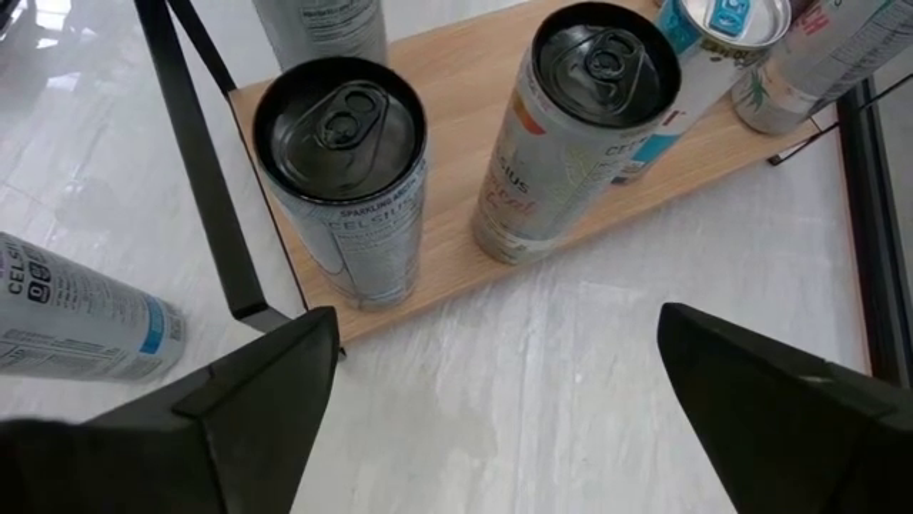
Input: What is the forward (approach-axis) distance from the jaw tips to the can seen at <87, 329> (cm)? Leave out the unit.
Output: 9.5
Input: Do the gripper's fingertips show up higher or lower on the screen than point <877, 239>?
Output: lower
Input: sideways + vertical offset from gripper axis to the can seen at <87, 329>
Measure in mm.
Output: 185 left and 52 down
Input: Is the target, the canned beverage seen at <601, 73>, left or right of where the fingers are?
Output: right
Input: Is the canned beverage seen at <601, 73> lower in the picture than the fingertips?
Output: no
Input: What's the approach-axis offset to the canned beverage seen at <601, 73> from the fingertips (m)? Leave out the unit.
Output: 0.084
